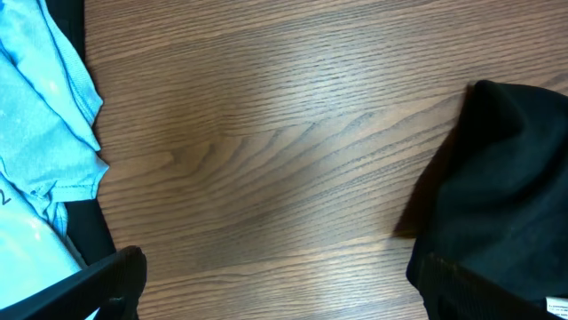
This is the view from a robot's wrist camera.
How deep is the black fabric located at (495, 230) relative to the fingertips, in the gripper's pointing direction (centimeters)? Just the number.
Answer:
11.8
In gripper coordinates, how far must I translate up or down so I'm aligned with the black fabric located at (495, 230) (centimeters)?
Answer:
8.5 down
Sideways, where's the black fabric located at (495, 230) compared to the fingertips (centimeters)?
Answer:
17.6 to the right
